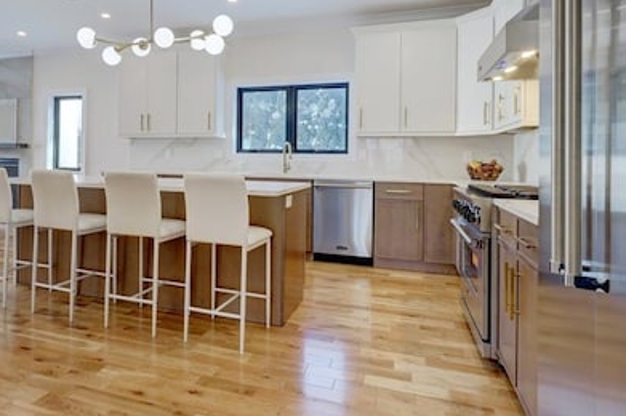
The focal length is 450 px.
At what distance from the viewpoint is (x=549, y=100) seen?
138cm

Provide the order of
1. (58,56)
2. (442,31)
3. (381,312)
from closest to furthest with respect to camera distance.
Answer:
(381,312)
(442,31)
(58,56)

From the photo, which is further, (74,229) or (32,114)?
(32,114)

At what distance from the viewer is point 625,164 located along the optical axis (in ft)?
2.99

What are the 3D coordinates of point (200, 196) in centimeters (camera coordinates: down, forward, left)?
(-8, 268, 70)

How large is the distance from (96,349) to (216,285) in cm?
90

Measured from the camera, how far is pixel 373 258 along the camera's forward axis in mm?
4853

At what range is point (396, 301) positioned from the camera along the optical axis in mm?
3771

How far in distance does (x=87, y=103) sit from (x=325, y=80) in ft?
12.1

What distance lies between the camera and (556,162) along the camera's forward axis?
1.10 m

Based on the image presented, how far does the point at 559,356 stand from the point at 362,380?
1.28m

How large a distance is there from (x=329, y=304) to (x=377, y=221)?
144 cm

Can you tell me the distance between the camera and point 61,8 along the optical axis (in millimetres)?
4556

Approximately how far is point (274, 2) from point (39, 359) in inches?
154

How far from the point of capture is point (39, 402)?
6.57ft

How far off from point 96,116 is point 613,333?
6759 millimetres

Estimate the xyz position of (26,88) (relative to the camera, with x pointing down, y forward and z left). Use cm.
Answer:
(-191, 649, 464)

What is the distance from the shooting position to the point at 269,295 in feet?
10.0

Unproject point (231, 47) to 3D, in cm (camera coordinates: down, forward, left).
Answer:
(-213, 561, 109)

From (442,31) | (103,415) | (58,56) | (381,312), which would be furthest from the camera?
(58,56)

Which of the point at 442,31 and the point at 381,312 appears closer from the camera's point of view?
the point at 381,312

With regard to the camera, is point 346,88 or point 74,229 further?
point 346,88

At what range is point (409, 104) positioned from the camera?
4.86 meters
